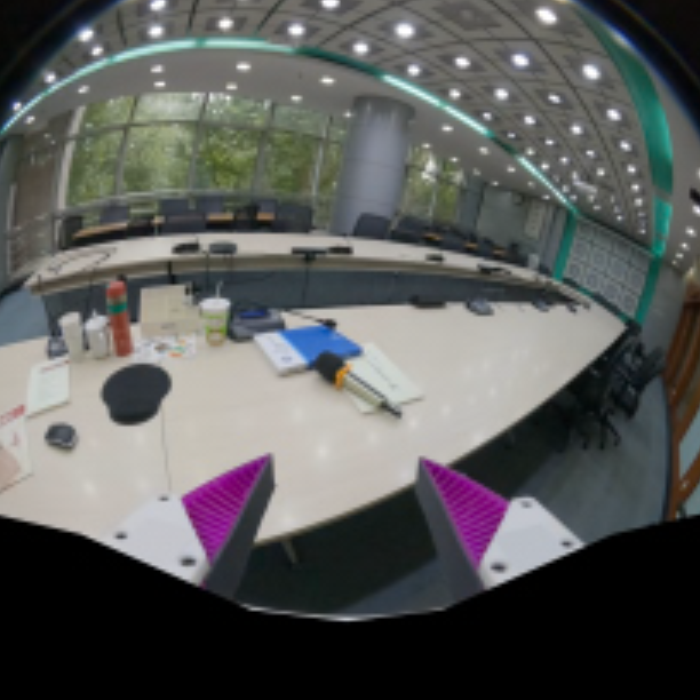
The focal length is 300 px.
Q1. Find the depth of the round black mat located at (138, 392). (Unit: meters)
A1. 0.6 m.

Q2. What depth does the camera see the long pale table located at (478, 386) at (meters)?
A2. 1.0 m.

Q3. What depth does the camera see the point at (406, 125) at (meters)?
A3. 3.7 m.

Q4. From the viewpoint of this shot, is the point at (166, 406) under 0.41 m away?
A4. No.

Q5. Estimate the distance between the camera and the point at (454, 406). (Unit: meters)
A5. 0.8 m.

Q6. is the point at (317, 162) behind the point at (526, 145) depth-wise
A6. Yes.

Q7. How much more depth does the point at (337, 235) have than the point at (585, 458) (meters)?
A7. 2.7 m.

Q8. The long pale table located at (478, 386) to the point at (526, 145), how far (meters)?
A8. 5.7 m.

